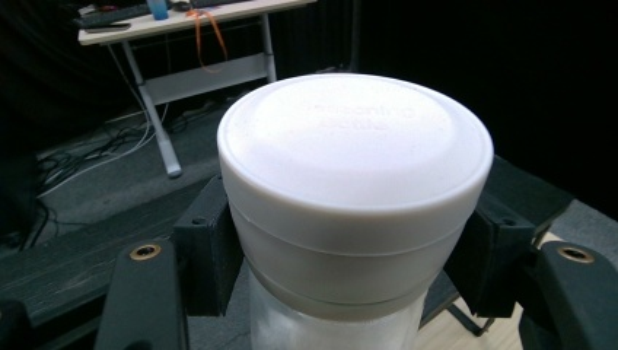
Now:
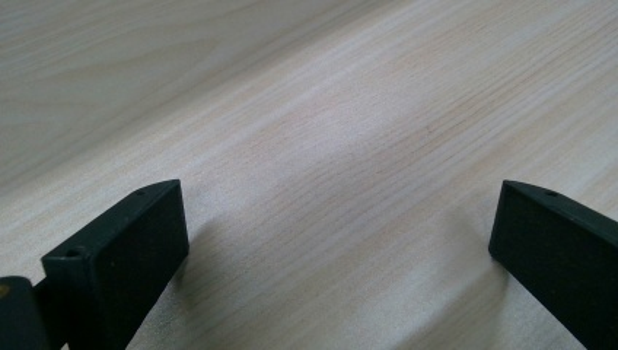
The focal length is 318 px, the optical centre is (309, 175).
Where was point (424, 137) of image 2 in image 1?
out of view
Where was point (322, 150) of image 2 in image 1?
out of view
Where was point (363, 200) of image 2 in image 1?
out of view
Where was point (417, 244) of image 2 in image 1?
out of view
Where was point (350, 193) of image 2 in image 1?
out of view
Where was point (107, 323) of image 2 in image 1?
on the gripper
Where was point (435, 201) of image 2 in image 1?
out of view
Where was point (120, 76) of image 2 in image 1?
out of view
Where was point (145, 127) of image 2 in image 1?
out of view
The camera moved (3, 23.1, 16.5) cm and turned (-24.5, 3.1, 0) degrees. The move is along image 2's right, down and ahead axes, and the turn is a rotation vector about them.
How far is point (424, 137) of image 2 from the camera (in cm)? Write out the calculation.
Match in image 1: out of view, so can't triangulate
Depth ≈ 15.7 cm
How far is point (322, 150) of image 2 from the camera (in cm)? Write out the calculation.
Match in image 1: out of view, so can't triangulate
Depth ≈ 15.4 cm
